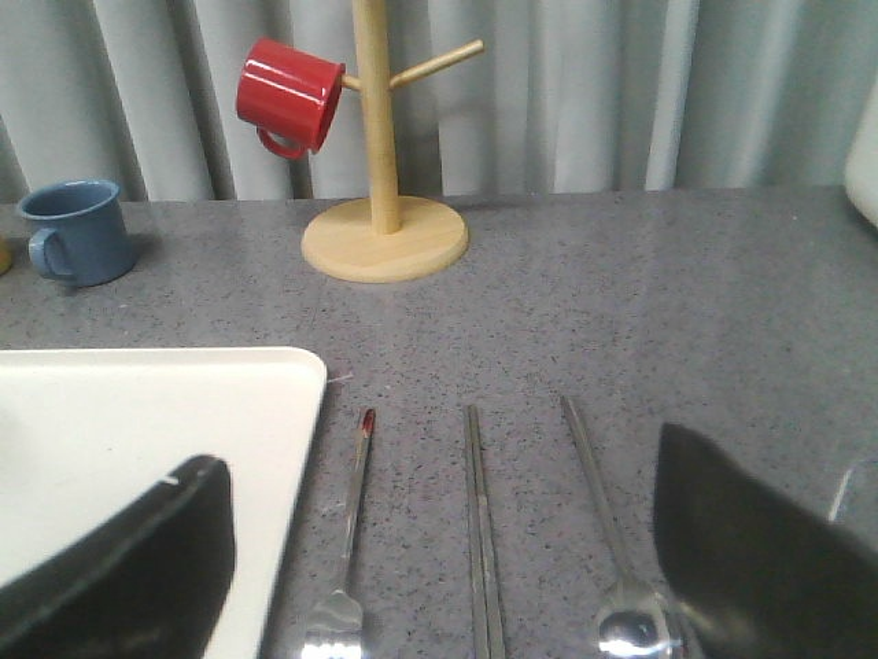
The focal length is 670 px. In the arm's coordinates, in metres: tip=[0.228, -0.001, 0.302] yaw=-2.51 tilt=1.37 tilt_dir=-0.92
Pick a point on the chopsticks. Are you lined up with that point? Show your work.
Chopsticks: at (476, 522)
Spot straight below the gripper: below the picture
Gap right in the picture ≈ 0.000 m
Gap up in the picture ≈ 0.154 m
Picture right, in the arm's axes = (cos(yaw), sin(yaw)) = (cos(-2.51), sin(-2.51)) = (-0.807, -0.590)
Picture up, in the arm's axes = (-sin(yaw), cos(yaw)) = (0.590, -0.807)
Move = gap right · picture right + gap up · picture up = 0.000 · (-0.807, -0.590) + 0.154 · (0.590, -0.807) = (0.091, -0.124) m
Goal = tip + move = (0.228, -0.001) + (0.091, -0.124) = (0.319, -0.125) m
Distance to move = √(0.091² + (-0.124)²) = 0.154 m
Lined up (within 0.02 m)? 0.154 ≥ 0.02, so no
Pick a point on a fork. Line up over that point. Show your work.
Fork: at (336, 619)
Spot straight below the gripper: below the picture
Gap right in the picture ≈ -0.066 m
Gap up in the picture ≈ 0.103 m
Picture right, in the arm's axes = (cos(yaw), sin(yaw)) = (cos(-2.51), sin(-2.51)) = (-0.807, -0.590)
Picture up, in the arm's axes = (-sin(yaw), cos(yaw)) = (0.590, -0.807)
Move = gap right · picture right + gap up · picture up = -0.066 · (-0.807, -0.590) + 0.103 · (0.590, -0.807) = (0.114, -0.044) m
Goal = tip + move = (0.228, -0.001) + (0.114, -0.044) = (0.342, -0.045) m
Distance to move = √(0.114² + (-0.044)²) = 0.122 m
Lined up before the move (within 0.02 m)? 0.122 ≥ 0.02, so no
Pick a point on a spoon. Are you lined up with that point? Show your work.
Spoon: at (598, 508)
Spot straight below the gripper: below the picture
Gap right in the picture ≈ 0.063 m
Gap up in the picture ≈ 0.161 m
Picture right, in the arm's axes = (cos(yaw), sin(yaw)) = (cos(-2.51), sin(-2.51)) = (-0.807, -0.590)
Picture up, in the arm's axes = (-sin(yaw), cos(yaw)) = (0.590, -0.807)
Move = gap right · picture right + gap up · picture up = 0.063 · (-0.807, -0.590) + 0.161 · (0.590, -0.807) = (0.044, -0.167) m
Goal = tip + move = (0.228, -0.001) + (0.044, -0.167) = (0.272, -0.168) m
Distance to move = √(0.044² + (-0.167)²) = 0.173 m
Lined up (within 0.02 m)? 0.173 ≥ 0.02, so no
